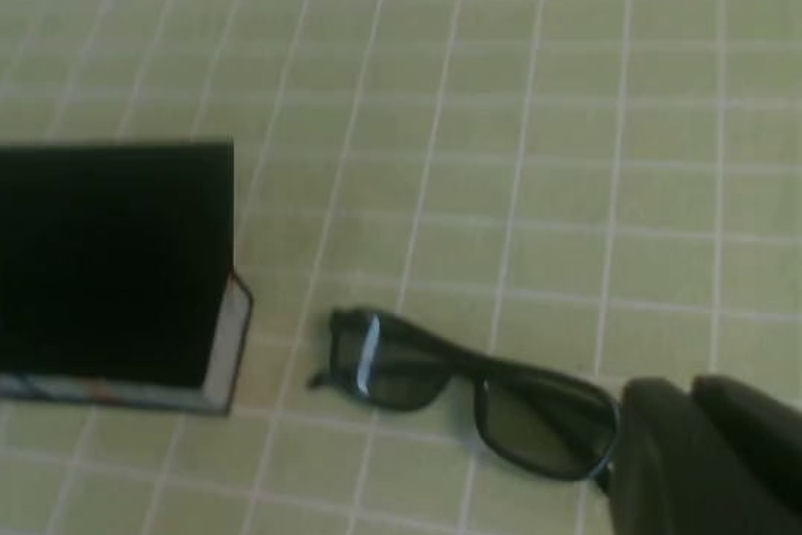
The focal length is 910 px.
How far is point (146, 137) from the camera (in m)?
0.572
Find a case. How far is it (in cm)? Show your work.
Location: (78, 273)
Edges: (71, 402), (90, 145)
Apparent span = √((90 − 71)² + (402 − 145)²) = 258 px
Physical span ≈ 13.1 cm
Distance = focal length × physical span / apparent span = 910 × 13.1 / 258 = 46.2 cm
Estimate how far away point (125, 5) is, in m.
0.644
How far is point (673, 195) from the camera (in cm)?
45.9
